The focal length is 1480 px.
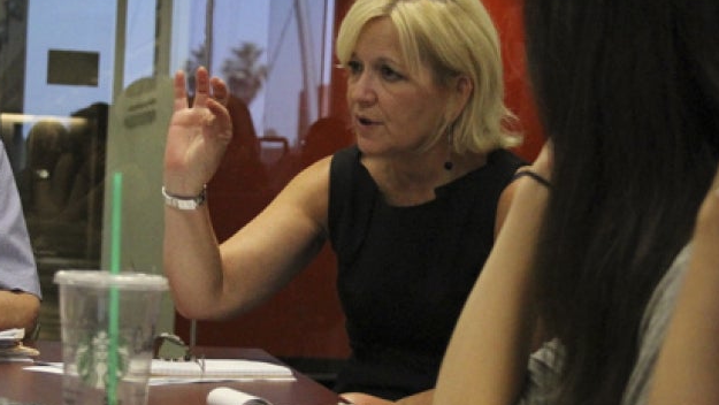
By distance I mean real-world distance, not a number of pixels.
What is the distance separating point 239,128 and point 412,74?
1930mm

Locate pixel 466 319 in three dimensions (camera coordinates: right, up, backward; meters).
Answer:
(0.12, -0.14, -1.72)

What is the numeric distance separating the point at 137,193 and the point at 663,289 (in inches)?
150

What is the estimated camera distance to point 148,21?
16.3ft

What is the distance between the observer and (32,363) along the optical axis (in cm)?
237

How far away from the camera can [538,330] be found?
1.96 meters

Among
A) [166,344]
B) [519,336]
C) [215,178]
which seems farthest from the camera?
[215,178]

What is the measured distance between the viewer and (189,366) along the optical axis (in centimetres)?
227

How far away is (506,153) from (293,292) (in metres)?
1.96

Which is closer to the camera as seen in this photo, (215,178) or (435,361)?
(435,361)

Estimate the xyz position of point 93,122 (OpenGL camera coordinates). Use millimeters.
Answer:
(-892, 269, -4998)

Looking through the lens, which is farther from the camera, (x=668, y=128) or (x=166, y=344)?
(x=166, y=344)

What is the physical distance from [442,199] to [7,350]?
0.92 metres

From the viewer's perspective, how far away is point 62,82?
4962 millimetres

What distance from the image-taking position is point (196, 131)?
2.86 meters

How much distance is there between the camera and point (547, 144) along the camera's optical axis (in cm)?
163

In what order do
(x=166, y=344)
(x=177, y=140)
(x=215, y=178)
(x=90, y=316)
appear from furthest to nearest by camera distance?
(x=215, y=178) > (x=177, y=140) > (x=166, y=344) > (x=90, y=316)

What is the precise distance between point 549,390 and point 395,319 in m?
1.14

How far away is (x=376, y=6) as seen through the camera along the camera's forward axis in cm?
298

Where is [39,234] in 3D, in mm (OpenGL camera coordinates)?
(-1079, -106, -5032)

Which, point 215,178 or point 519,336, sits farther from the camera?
point 215,178

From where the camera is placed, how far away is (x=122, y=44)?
4995 mm

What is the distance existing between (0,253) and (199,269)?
42cm
